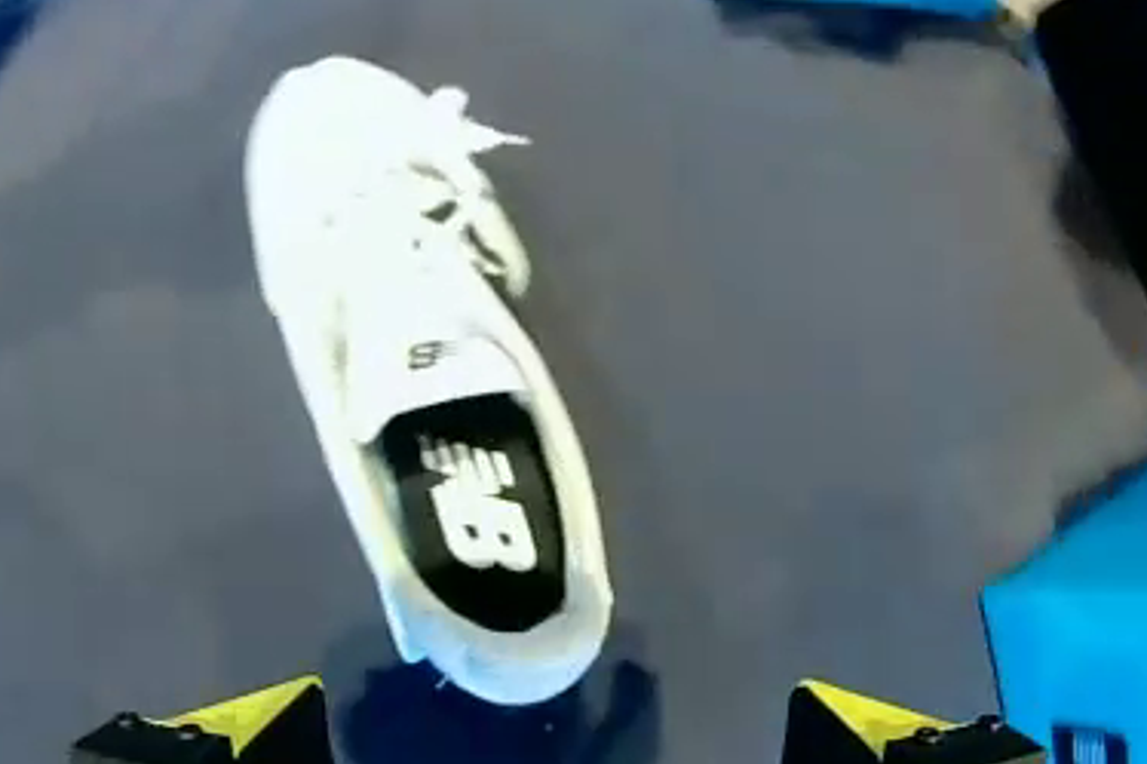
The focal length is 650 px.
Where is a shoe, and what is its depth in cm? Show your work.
Location: (391, 262)
Edges: (307, 406), (538, 358)
Size in the image = √((538 - 307)² + (406 - 358)²) = 236 px
Physical size ≈ 7.6 cm
Depth = focal length · physical size / size in the image = 650 · 7.6 / 236 = 20.9 cm
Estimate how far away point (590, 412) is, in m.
0.291
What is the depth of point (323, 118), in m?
0.230
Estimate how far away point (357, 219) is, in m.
0.211
